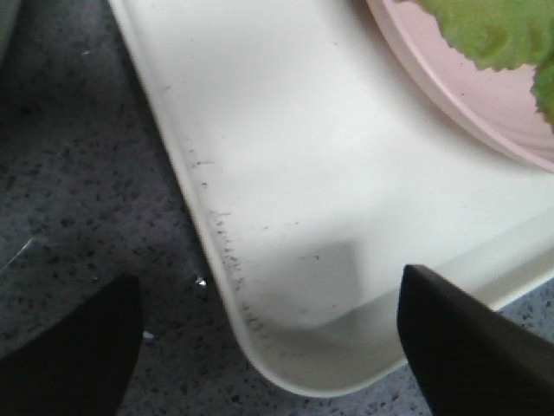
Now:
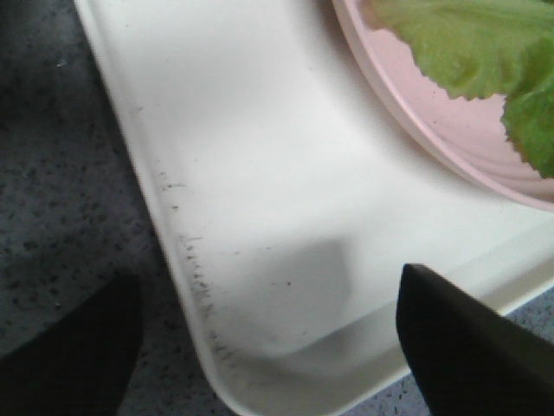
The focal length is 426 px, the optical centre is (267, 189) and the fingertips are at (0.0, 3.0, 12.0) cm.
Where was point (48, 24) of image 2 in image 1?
[76, 8]
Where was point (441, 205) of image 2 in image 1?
[468, 182]
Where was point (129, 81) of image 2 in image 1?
[156, 60]
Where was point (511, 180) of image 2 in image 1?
[541, 152]
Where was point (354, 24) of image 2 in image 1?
out of view
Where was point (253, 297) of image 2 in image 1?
[283, 270]
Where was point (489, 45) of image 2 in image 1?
[518, 13]
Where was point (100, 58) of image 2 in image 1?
[128, 37]
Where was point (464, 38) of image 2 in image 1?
[492, 7]
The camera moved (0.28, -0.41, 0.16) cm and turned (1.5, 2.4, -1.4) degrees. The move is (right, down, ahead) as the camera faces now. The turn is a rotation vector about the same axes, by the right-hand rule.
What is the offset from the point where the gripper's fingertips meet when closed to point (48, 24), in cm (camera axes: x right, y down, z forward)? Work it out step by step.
In image 1: (76, 8)
Lens distortion: small
Corrected for the turn = (76, 8) rotated by (-1.5, -2.4, 1.4) degrees = (61, 13)
Disparity in x = 61 - 48 = 13 px
Pixels from centre = 61 - 267 = -206 px
Depth = (focal length · move right - pixels from centre · move ahead) / disparity = (426 · 0.28 - (-206) · 0.16) / 13 = (119.28 - (-32.96)) / 13 = 152.24 / 13 = 11.7 cm
Right of the camera = (x - centre x) · depth / focal length = (48 - 267) · 11.7 / 426 = -6.0 cm
Down from the camera = (y - centre y) · depth / focal length = (24 - 189) · 11.7 / 426 = -4.5 cm
Offset = (right, down, depth) - fingertips = (-6.0, -4.5, 11.7) - (0.0, 3.0, 12.0) = (-6.0, -7.5, -0.3) cm
If I closed now, would that point be between the fingertips? no
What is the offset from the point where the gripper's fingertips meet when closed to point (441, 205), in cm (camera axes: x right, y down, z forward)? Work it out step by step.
In image 1: (468, 182)
Lens distortion: small
Corrected for the turn = (468, 182) rotated by (-1.5, -2.4, 1.4) degrees = (447, 198)
Disparity in y = 198 - 205 = -7 px, too small to triangulate
Depth ≈ 15.9 cm
Right of the camera = (x - centre x) · depth / focal length = (441 - 267) · 15.9 / 426 = 6.5 cm
Down from the camera = (y - centre y) · depth / focal length = (205 - 189) · 15.9 / 426 = 0.6 cm
Offset = (right, down, depth) - fingertips = (6.5, 0.6, 15.9) - (0.0, 3.0, 12.0) = (6.5, -2.4, 3.9) cm
If I closed now, would that point be between the fingertips? no
